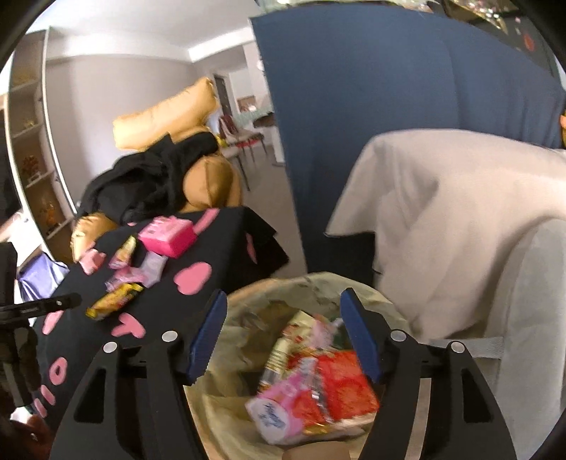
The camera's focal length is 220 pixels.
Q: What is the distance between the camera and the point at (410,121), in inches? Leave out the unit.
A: 12.0
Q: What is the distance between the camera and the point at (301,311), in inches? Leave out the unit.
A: 11.3
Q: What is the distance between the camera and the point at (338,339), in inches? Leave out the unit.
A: 8.8
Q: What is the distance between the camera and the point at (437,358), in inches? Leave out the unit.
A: 2.4
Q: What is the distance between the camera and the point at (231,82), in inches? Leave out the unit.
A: 187.1
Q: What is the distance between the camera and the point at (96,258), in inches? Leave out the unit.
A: 15.6
